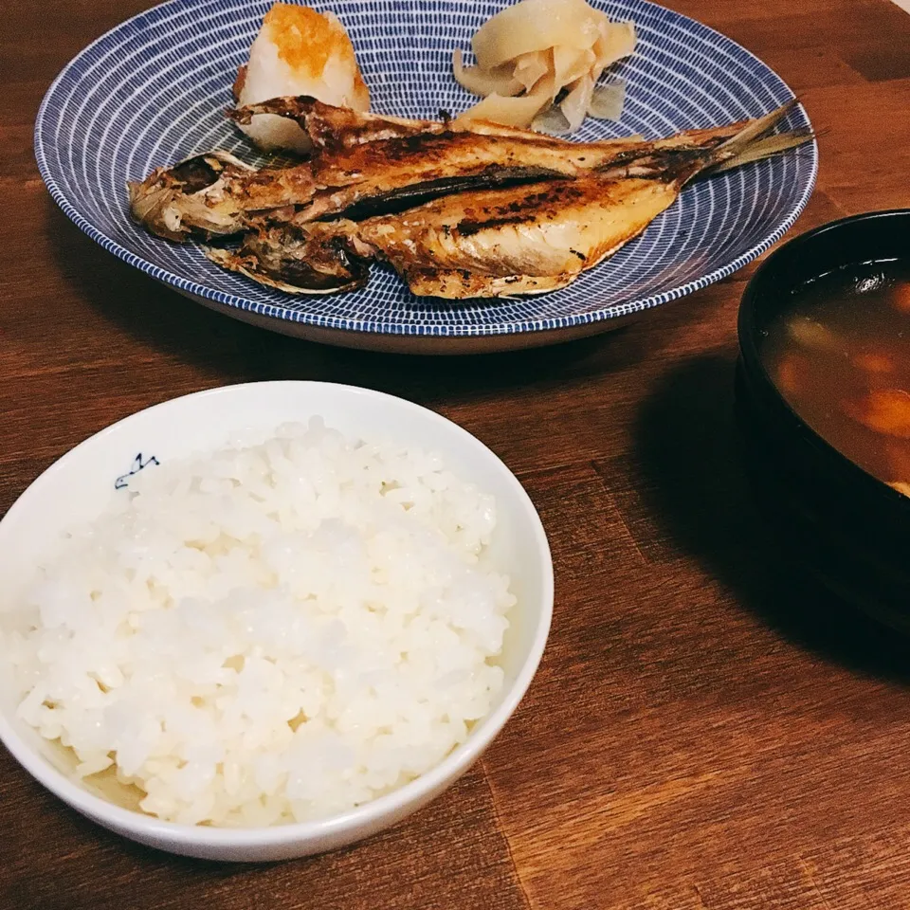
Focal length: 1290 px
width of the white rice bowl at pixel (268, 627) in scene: 10.1 centimetres
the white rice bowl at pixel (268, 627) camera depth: 26.1 centimetres
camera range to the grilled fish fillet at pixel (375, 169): 38.3 centimetres
